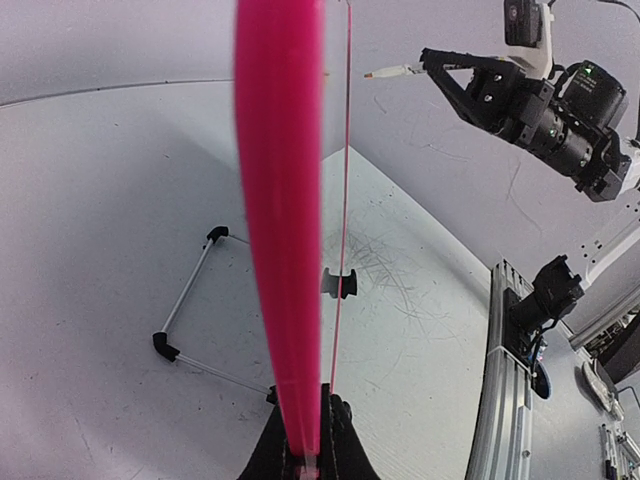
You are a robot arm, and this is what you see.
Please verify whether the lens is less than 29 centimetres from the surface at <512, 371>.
No.

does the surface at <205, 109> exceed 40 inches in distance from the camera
No.

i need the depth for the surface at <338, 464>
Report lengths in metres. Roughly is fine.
Around 0.06 metres.

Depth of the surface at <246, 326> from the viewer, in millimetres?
Around 295 millimetres.

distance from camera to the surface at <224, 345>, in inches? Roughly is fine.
Around 11 inches.

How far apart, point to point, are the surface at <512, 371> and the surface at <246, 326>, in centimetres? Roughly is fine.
Around 42 centimetres.

